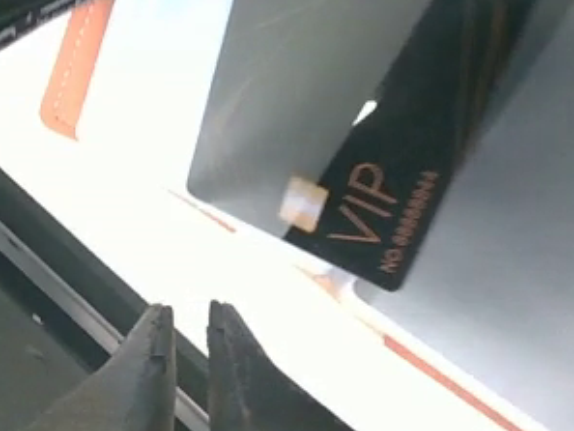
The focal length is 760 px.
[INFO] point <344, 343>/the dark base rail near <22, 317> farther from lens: dark base rail near <22, 317>
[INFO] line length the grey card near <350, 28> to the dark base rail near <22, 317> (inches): 5.9
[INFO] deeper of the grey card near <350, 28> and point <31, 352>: point <31, 352>
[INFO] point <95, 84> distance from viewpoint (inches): 6.9
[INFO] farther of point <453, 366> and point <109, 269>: point <109, 269>
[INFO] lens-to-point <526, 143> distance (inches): 6.0
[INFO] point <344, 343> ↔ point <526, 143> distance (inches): 2.7
